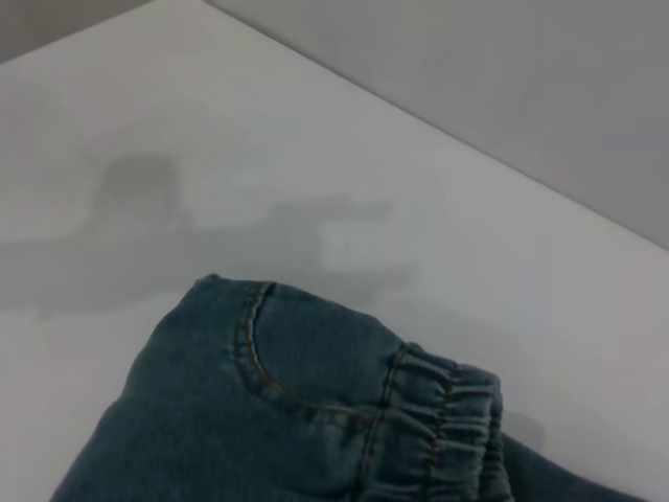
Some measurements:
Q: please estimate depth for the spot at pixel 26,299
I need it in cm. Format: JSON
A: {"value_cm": 37.8}
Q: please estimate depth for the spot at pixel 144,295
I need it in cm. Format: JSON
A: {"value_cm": 37.1}
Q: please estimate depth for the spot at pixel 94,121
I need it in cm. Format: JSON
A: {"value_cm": 50.2}
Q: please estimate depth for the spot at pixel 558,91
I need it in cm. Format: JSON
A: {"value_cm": 34.6}
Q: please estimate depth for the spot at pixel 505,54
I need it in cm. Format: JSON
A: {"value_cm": 36.1}
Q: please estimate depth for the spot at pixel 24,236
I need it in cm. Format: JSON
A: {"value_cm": 41.5}
